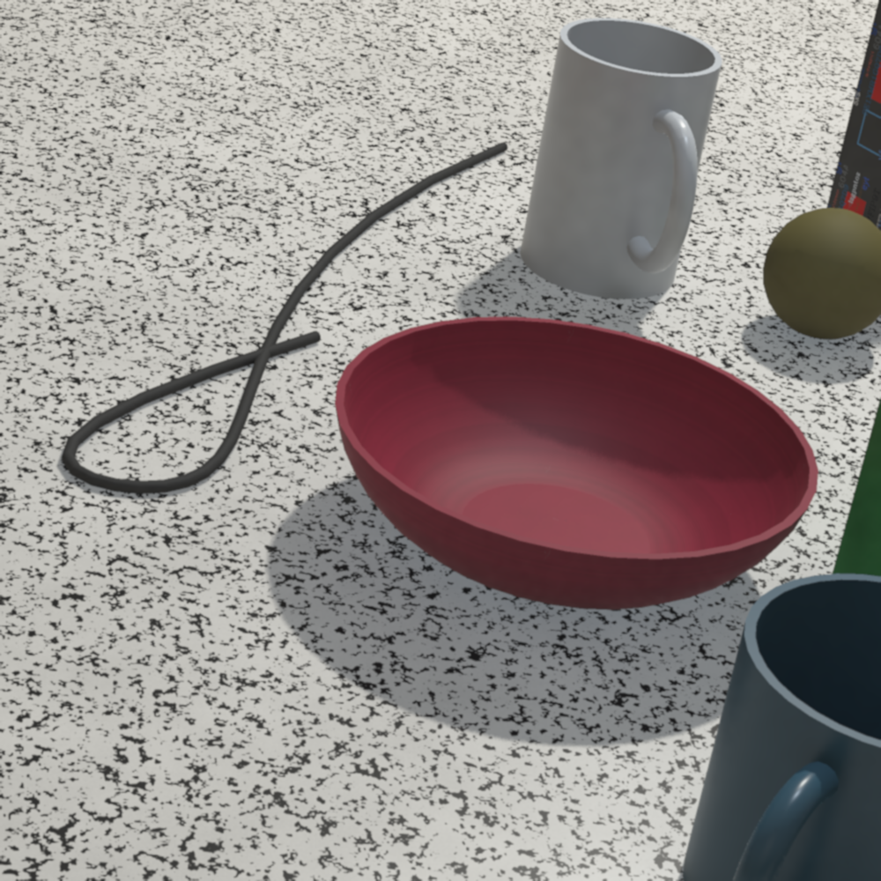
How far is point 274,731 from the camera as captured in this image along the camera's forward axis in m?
0.679

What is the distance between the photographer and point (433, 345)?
832 millimetres

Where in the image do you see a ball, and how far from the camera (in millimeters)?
[825, 273], 951 millimeters

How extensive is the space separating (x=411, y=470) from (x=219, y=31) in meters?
0.485

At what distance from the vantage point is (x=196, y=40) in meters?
1.201

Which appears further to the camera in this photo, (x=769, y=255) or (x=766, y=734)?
(x=769, y=255)

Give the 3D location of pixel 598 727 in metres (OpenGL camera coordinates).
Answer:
(0.049, -0.089, -0.706)

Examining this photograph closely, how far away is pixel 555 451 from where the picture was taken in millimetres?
842

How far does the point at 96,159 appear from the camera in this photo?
1.041m

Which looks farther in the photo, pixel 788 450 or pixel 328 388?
pixel 328 388

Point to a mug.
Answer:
(619,157)

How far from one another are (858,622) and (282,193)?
0.463 metres

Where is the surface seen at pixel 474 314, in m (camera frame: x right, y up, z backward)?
(0.014, 0.053, -0.956)

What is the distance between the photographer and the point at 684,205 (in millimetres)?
934

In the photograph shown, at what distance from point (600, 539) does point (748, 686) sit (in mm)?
202

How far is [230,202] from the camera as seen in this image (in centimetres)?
102.1

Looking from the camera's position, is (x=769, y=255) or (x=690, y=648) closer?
(x=690, y=648)

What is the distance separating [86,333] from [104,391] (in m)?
0.048

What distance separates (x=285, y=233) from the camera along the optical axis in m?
1.000
